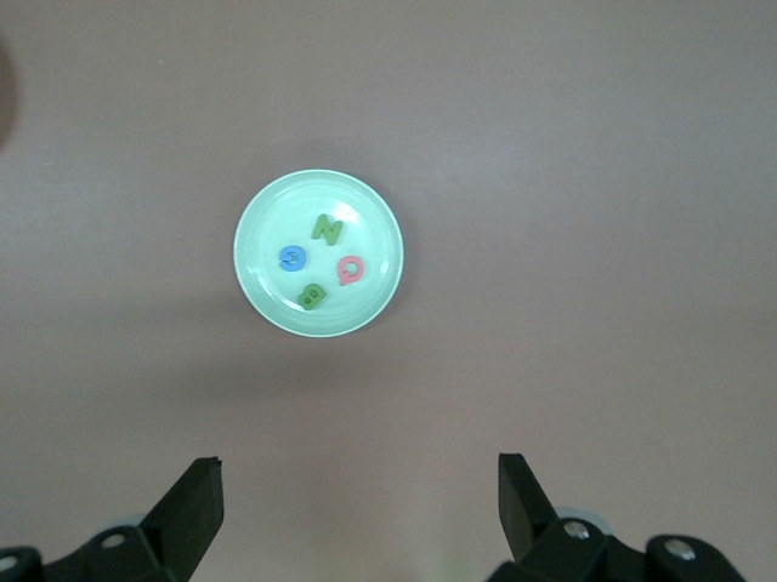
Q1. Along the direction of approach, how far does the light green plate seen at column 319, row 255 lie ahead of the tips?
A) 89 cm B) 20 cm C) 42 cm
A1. C) 42 cm

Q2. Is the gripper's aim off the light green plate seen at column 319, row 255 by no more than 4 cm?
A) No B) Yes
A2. A) No

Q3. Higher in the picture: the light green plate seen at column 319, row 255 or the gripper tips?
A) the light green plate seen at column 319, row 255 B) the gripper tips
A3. A) the light green plate seen at column 319, row 255

